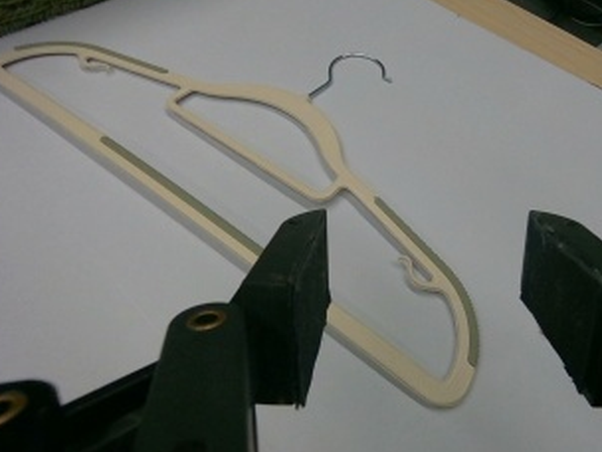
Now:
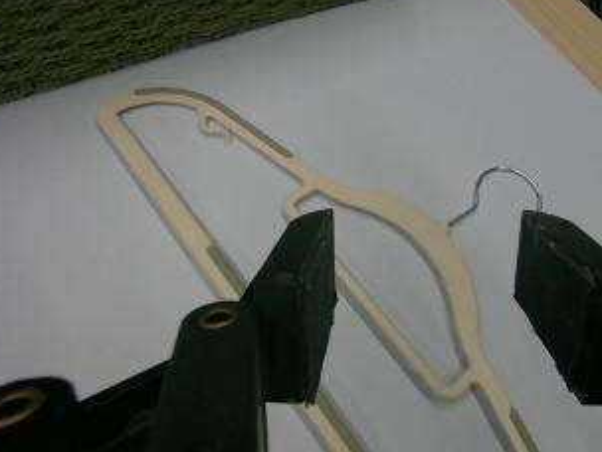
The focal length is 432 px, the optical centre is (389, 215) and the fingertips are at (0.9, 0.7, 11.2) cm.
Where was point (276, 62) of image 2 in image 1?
[144, 14]
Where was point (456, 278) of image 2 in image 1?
[321, 128]
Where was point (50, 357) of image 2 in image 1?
out of view
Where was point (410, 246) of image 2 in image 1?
[281, 117]
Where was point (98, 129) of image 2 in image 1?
out of view
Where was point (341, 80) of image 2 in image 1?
[204, 18]
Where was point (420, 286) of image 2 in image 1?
[291, 139]
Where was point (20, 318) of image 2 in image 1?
out of view
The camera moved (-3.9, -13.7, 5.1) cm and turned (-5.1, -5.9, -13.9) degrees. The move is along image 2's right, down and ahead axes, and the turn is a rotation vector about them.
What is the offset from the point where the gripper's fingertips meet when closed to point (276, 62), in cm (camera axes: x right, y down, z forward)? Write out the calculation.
Match in image 1: (144, 14)
Lens distortion: small
Without the rotation = (144, 14) rotated by (5.1, 5.9, 13.9) degrees = (248, -73)
Shift in y = -73 - 62 = -135 px
Pixels from centre = -73 - 215 = -288 px
Depth = (focal length * move down - pixels from centre * move ahead) / shift = (432 * (-13.7) - (-288) * 5.1) / (-135) = (-5918.4 - (-1468.8)) / (-135) = -4449.6 / (-135) = 33.0 cm
Right of the camera = (x - centre x) * depth / focal length = (276 - 389) * 33.0 / 432 = -8.6 cm
Down from the camera = (y - centre y) * depth / focal length = (62 - 215) * 33.0 / 432 = -11.7 cm
From the fingertips = (right, down, depth) - fingertips = (-8.6, -11.7, 33.0) - (0.9, 0.7, 11.2) = (-9.5, -12.4, 21.8) cm
Between the fingers? no
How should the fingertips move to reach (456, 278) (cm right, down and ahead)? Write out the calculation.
Match in image 1: (321, 128)
Lens distortion: small
Without the rotation = (321, 128) rotated by (5.1, 5.9, 13.9) degrees = (392, 80)
Shift in y = 80 - 278 = -198 px
Pixels from centre = 80 - 215 = -135 px
Depth = (focal length * move down - pixels from centre * move ahead) / shift = (432 * (-13.7) - (-135) * 5.1) / (-198) = (-5918.4 - (-688.5)) / (-198) = -5229.9 / (-198) = 26.4 cm
Right of the camera = (x - centre x) * depth / focal length = (456 - 389) * 26.4 / 432 = 4.1 cm
Down from the camera = (y - centre y) * depth / focal length = (278 - 215) * 26.4 / 432 = 3.8 cm
From the fingertips = (right, down, depth) - fingertips = (4.1, 3.8, 26.4) - (0.9, 0.7, 11.2) = (3.2, 3.1, 15.2) cm
Between the fingers? no
